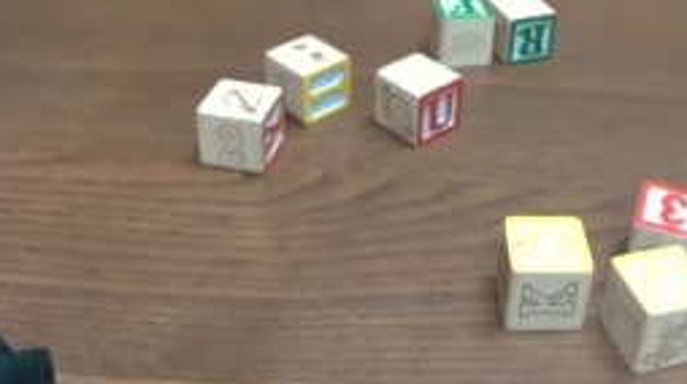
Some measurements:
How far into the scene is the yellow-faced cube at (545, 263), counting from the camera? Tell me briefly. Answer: Roughly 32 cm.
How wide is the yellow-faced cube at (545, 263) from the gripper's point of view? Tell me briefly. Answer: I'd say 3 cm.
